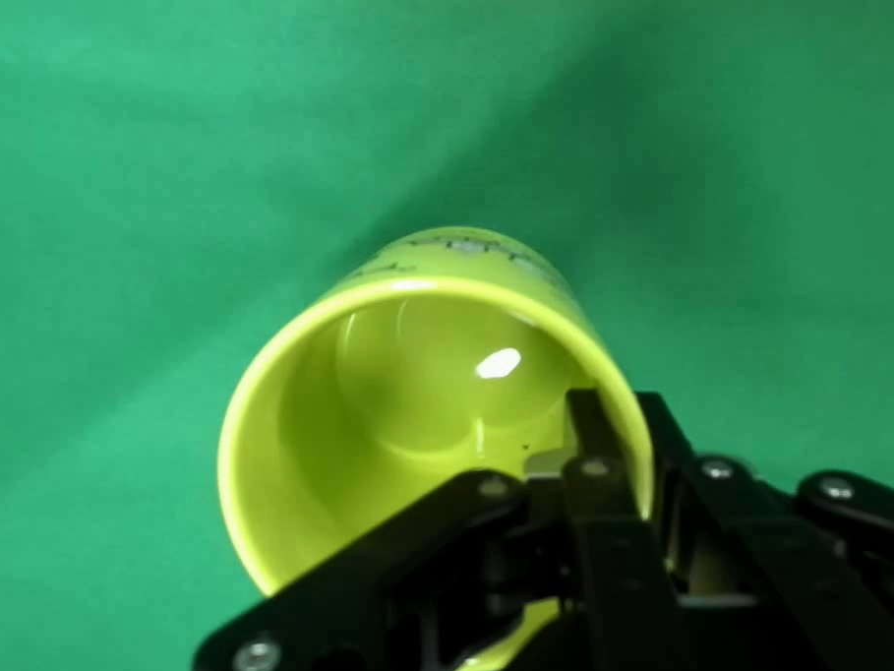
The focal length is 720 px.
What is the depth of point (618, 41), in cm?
21.5
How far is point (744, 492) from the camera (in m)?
0.12
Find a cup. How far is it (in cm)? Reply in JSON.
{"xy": [403, 387], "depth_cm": 22.5}
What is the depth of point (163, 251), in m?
0.23
